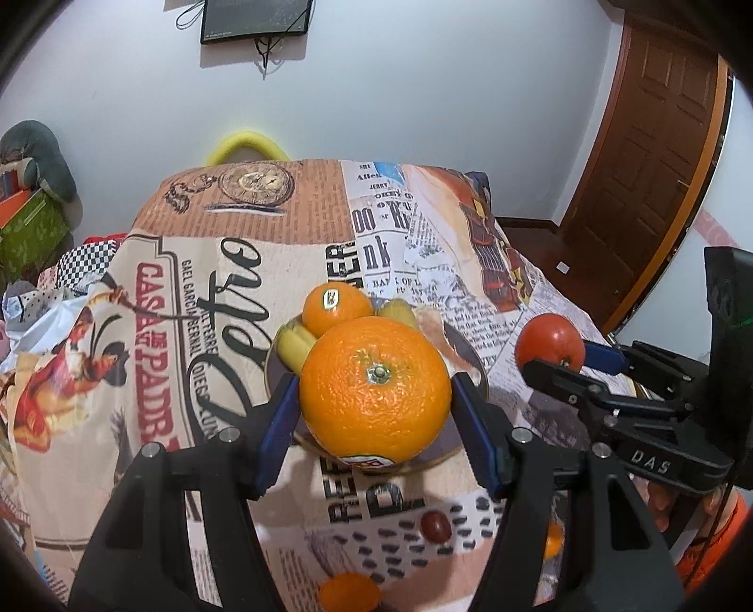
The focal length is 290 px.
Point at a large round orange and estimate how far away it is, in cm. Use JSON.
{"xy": [374, 389], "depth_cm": 9.5}
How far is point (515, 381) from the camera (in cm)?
26.7
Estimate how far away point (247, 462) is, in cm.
6.5
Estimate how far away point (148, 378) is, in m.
0.20
